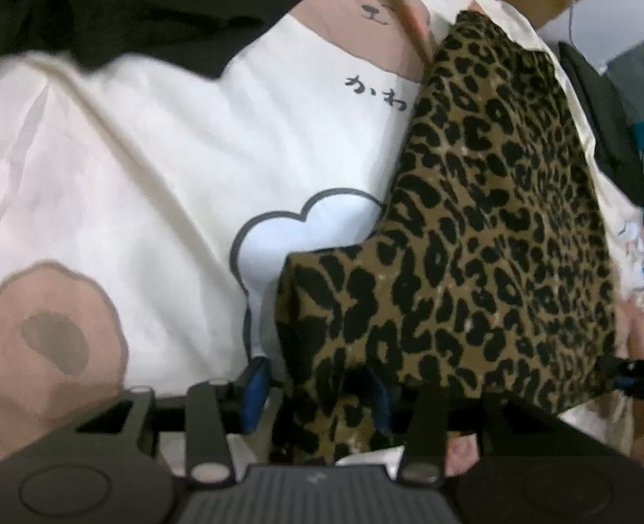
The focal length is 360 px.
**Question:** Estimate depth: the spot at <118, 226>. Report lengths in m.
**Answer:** Around 0.129m.

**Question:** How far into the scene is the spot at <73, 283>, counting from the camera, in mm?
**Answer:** It's 115mm away.

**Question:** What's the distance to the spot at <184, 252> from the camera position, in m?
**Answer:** About 0.138m from the camera.

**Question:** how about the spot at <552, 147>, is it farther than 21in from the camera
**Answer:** No.

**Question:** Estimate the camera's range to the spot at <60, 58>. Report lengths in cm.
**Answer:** 12.7cm from the camera.

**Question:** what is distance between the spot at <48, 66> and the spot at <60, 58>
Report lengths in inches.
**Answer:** 0.3in

